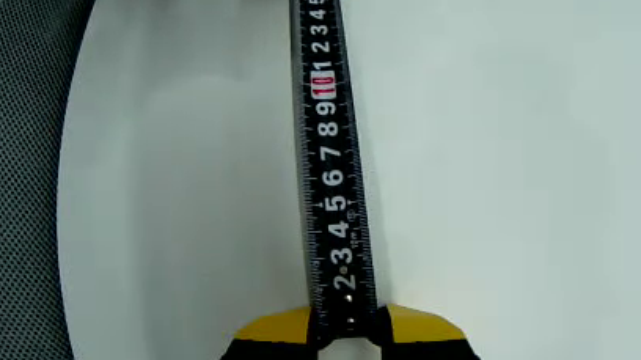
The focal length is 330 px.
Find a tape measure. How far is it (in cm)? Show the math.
Pixel: (332, 183)
Opposite edges: (300, 155), (359, 150)
Size in the image = sqrt((359 - 300)^2 + (155 - 150)^2) = 59 px
Actual size: about 2.3 cm
Depth = focal length * actual size / size in the image = 330 * 2.3 / 59 = 12.9 cm
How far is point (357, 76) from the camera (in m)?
0.152
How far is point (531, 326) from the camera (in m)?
0.119
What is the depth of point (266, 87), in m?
0.152
